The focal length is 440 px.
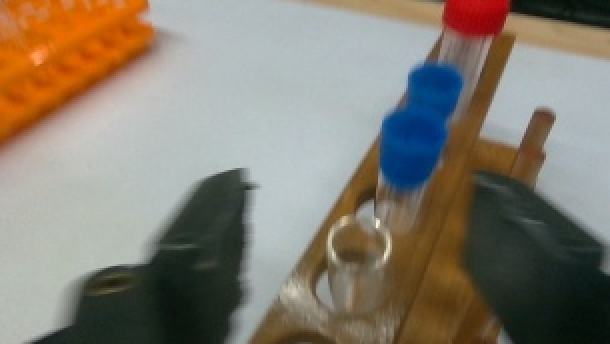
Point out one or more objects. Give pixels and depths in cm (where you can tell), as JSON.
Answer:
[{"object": "wooden rack", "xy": [411, 341], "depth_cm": 18.0}, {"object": "uncapped glass tube", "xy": [361, 263]}]

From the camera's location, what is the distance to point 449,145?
0.159m

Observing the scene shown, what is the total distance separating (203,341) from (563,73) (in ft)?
1.170

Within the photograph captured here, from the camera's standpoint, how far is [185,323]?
0.072 m

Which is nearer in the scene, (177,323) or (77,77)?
(177,323)

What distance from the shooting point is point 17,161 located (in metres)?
0.305

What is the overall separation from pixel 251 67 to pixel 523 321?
0.330 meters

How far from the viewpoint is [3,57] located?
310 mm

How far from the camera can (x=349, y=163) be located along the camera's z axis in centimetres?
28.0

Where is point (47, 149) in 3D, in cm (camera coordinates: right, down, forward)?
(-18.4, -1.6, 31.2)

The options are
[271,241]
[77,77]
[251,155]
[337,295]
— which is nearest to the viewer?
[337,295]

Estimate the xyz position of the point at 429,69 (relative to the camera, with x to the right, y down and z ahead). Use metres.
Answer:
(0.037, -0.031, 0.131)

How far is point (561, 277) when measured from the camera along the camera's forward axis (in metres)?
0.064

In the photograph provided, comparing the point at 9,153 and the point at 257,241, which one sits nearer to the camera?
the point at 257,241

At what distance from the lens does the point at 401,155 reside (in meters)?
0.105

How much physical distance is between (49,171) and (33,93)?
72mm

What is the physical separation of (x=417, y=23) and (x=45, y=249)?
0.384 m

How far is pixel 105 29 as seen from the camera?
35.1 cm
